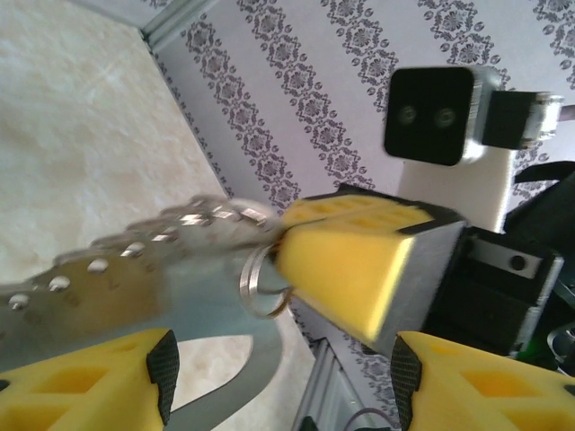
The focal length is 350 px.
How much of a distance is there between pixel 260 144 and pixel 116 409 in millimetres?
682

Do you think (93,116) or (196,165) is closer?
(93,116)

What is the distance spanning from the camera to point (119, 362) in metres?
0.072

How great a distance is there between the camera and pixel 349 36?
62.7cm

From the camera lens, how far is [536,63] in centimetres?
55.4

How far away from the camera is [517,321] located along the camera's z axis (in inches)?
5.14

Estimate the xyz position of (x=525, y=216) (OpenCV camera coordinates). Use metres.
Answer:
(0.138, -0.001, 0.198)

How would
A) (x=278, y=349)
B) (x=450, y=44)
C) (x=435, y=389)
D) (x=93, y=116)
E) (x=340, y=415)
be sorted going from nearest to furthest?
(x=435, y=389) → (x=278, y=349) → (x=93, y=116) → (x=450, y=44) → (x=340, y=415)

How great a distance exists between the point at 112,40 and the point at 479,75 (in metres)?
0.592

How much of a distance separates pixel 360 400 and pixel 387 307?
76.4 cm

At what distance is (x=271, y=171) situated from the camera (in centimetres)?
72.3

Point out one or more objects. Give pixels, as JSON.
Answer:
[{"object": "small split ring", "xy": [261, 283]}]

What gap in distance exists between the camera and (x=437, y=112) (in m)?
0.153

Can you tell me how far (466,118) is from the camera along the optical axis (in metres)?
0.144

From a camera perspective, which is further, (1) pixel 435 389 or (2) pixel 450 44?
(2) pixel 450 44

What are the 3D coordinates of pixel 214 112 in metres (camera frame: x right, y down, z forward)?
(-0.140, -0.220, 0.733)

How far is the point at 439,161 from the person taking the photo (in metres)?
0.156

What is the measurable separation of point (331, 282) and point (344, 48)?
629mm
